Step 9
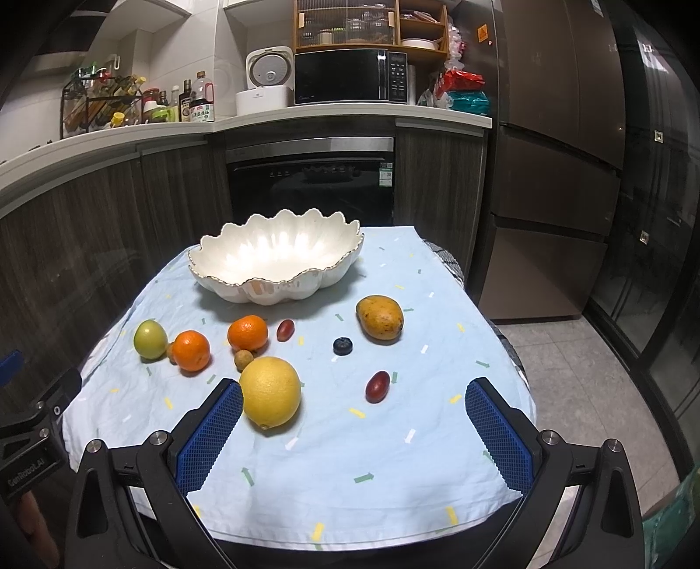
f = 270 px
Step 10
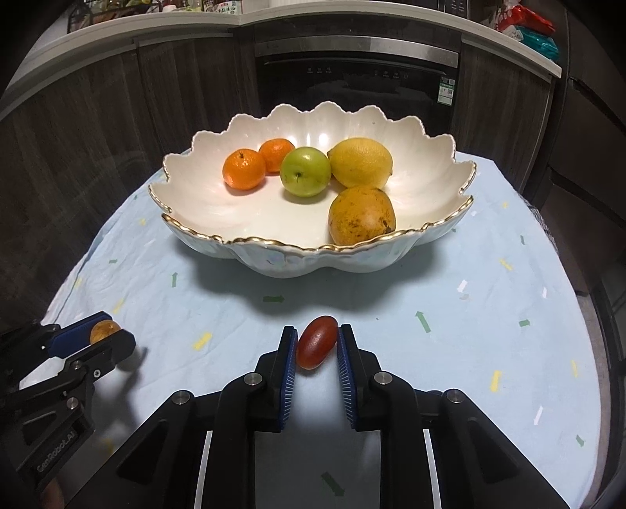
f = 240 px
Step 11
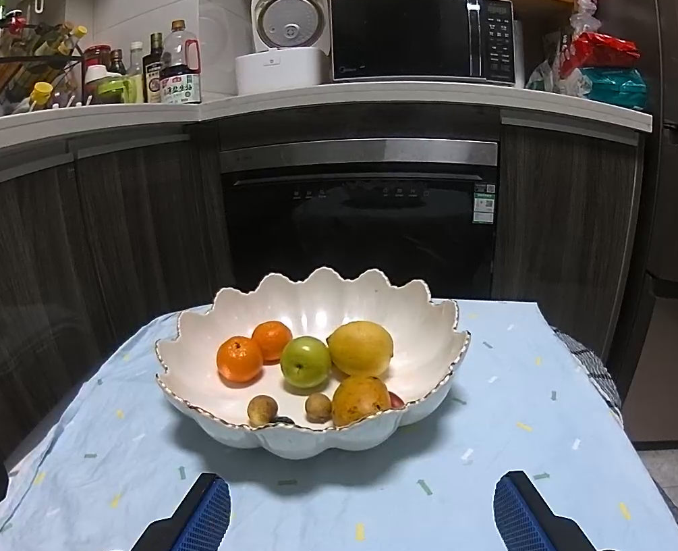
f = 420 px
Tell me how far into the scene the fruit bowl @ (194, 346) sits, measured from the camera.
Approximately 15.8in
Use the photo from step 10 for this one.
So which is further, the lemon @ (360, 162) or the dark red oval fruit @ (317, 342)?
The lemon
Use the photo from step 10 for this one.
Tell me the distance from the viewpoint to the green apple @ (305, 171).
Approximately 7.8in
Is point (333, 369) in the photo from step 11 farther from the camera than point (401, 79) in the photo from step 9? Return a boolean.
False
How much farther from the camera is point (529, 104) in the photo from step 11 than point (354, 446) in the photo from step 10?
24.0in
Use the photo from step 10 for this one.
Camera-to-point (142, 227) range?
Approximately 8.7in
